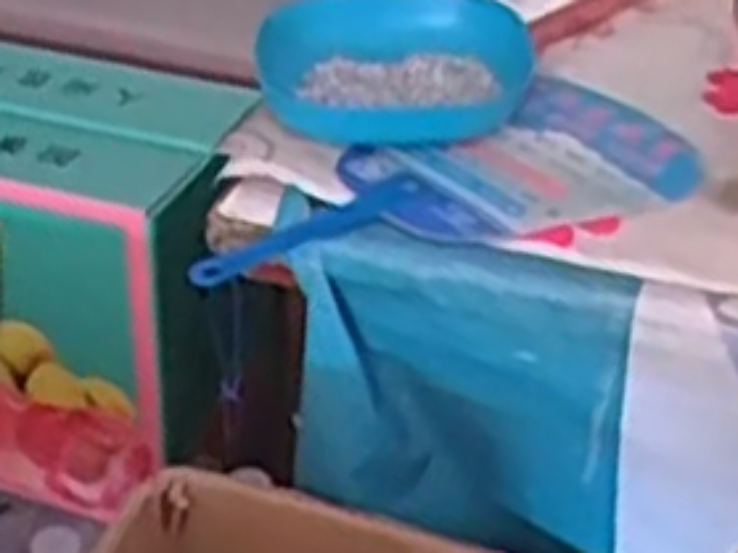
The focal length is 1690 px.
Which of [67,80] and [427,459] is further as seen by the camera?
[67,80]

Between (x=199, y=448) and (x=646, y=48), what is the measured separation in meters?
0.350

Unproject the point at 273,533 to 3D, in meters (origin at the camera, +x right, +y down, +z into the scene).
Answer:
(-0.046, 0.123, 0.809)

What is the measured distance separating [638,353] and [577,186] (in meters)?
0.100

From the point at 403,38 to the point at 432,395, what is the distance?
18.7 centimetres

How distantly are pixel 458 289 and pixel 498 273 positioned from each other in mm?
18

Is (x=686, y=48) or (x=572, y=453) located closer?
(x=572, y=453)

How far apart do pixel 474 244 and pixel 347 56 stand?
16.1cm

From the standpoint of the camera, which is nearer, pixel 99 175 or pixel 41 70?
pixel 99 175

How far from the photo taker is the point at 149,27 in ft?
3.358

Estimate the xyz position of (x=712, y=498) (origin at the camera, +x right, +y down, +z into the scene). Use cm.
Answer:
(15.0, 9.8, 75.3)

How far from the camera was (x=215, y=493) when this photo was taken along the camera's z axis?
32.19 inches

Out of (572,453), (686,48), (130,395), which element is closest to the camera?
(572,453)

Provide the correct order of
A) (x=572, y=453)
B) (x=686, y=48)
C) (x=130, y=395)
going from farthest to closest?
(x=130, y=395)
(x=686, y=48)
(x=572, y=453)

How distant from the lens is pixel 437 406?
801 mm

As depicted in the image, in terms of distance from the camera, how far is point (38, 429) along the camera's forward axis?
1.016m

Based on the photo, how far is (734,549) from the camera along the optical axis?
77.0cm

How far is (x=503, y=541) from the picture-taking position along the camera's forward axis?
852 mm

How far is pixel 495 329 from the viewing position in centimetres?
74.5

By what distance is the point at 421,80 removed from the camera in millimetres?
848

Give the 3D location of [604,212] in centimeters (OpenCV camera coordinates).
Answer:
(10.5, -2.8, 76.5)

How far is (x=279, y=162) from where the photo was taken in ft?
2.597

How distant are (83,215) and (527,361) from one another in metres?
0.287
